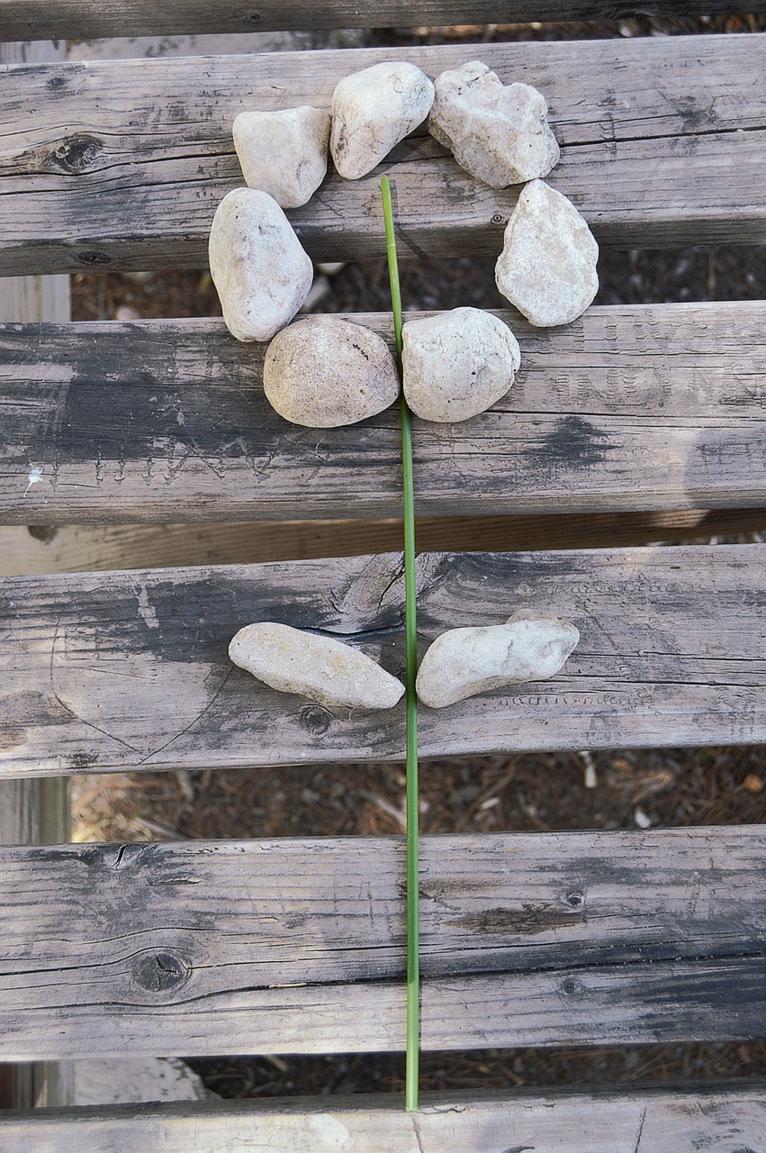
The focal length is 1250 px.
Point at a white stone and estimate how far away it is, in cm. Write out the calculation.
Pixel: (314, 667)
Edge pixels: (231, 640), (400, 695)
Apparent size = sqrt((400 - 231)^2 + (695 - 640)^2) = 178 px
Physical size ≈ 7.4 cm
Depth = focal length * physical size / apparent size = 1250 * 7.4 / 178 = 52.0 cm
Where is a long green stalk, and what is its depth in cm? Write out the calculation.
Pixel: (408, 695)
Edge pixels: (387, 177), (415, 1103)
Apparent size = sqrt((415 - 387)^2 + (1103 - 177)^2) = 926 px
Physical size ≈ 39.3 cm
Depth = focal length * physical size / apparent size = 1250 * 39.3 / 926 = 53.1 cm
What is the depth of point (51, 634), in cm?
55.5
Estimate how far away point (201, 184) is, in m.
0.567
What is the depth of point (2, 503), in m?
0.552
